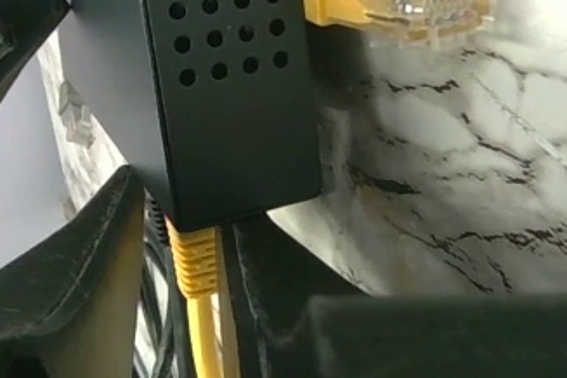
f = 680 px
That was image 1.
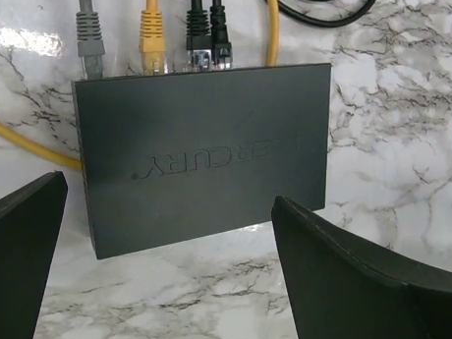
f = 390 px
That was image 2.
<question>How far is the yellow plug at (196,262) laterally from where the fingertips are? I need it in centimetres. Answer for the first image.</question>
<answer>right 0.4 cm</answer>
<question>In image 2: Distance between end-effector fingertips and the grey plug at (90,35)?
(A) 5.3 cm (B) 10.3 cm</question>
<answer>B</answer>
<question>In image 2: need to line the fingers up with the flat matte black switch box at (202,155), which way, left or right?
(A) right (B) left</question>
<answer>A</answer>
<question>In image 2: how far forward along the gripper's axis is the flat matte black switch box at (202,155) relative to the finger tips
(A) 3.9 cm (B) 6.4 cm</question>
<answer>B</answer>
